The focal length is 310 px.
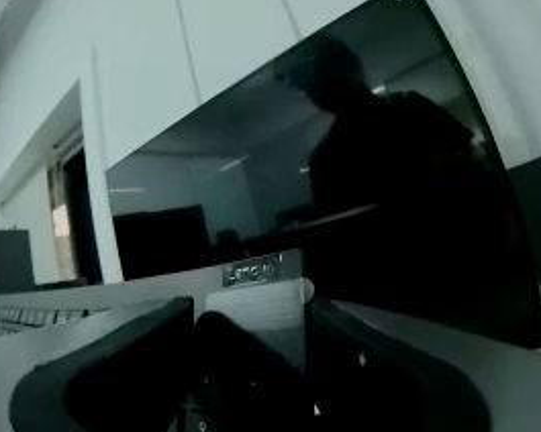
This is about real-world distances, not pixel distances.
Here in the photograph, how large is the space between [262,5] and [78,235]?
158.2 cm

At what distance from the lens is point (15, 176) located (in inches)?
69.73

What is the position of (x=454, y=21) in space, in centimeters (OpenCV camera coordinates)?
(27.8, -27.1, 35.8)

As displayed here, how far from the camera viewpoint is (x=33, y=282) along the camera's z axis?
31.06 inches

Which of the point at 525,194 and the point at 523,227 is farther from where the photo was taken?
the point at 525,194

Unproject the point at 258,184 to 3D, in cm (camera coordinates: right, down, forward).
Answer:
(-1.4, -3.8, 36.8)

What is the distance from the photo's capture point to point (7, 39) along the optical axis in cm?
174.3

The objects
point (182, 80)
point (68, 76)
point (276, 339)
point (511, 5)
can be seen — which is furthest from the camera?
point (68, 76)

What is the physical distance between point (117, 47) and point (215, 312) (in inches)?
44.69

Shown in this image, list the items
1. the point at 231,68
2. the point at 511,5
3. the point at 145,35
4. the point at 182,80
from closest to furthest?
the point at 511,5 → the point at 231,68 → the point at 182,80 → the point at 145,35

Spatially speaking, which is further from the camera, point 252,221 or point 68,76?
point 68,76

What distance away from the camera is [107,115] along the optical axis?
3.120 ft

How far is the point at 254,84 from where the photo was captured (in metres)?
0.352

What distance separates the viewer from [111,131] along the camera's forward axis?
3.084 ft

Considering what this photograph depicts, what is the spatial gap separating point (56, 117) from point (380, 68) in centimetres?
155.5

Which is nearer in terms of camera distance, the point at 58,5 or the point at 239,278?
the point at 239,278

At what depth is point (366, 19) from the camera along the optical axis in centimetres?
26.6

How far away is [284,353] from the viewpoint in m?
0.101

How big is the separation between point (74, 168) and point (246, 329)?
6.265 ft

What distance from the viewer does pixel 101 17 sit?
959 mm

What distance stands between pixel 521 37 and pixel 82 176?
1.991m

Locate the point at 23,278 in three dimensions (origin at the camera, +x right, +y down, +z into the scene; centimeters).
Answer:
(-72.6, 21.8, 76.8)

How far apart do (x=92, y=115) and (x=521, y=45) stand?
1222 millimetres
